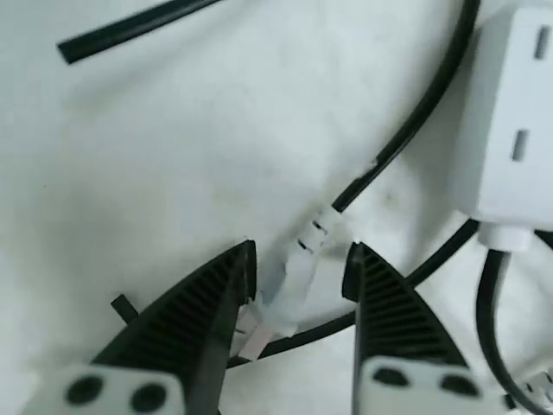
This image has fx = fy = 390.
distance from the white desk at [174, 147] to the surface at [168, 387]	72 mm
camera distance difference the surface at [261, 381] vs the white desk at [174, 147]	28 mm
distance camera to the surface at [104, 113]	118 mm
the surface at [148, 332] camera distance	89 mm
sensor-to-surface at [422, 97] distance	112 mm
